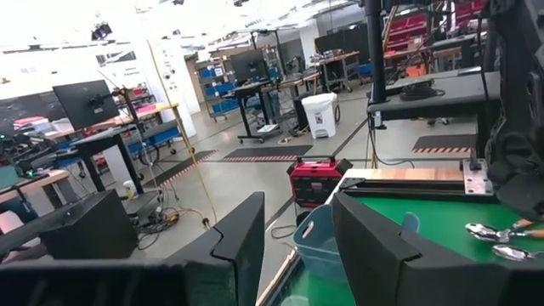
Depth reading at the point at (232, 240) in cm?
6.6 centimeters
Depth to the point at (446, 106), please. Measure in cm.
90.8 centimeters
Find the distance between the point at (62, 208) and the camera. Measure in cm.
226.1 centimeters
Is the point at (252, 283) in excess of 20 centimeters from the lens?
No
What's the range from the camera to the point at (268, 111) in cm?
512.9 centimeters
What's the as-the-crow-flies distance from the point at (268, 111) to the point at (252, 283) in cm?
512.3 centimeters
Please compare the point at (342, 199) and the point at (213, 170) and say which is nearer to the camera.
The point at (342, 199)
